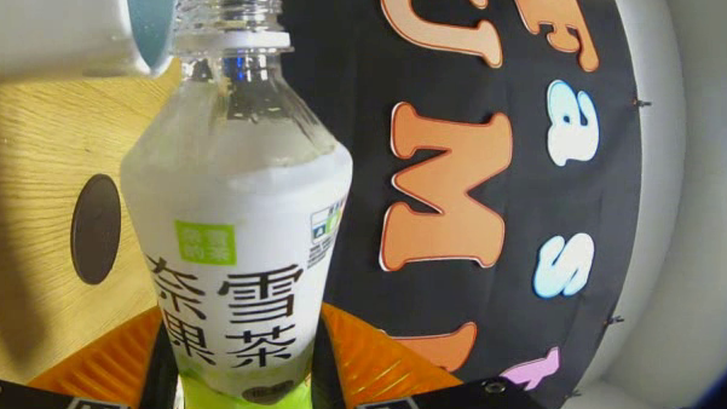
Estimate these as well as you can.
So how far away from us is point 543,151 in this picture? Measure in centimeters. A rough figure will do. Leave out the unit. 86
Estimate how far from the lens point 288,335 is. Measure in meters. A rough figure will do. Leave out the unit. 0.11
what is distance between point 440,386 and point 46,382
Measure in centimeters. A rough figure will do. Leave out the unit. 10
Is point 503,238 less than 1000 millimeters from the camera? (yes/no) Yes
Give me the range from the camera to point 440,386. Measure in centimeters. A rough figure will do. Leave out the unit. 10
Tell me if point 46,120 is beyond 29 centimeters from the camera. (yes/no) No
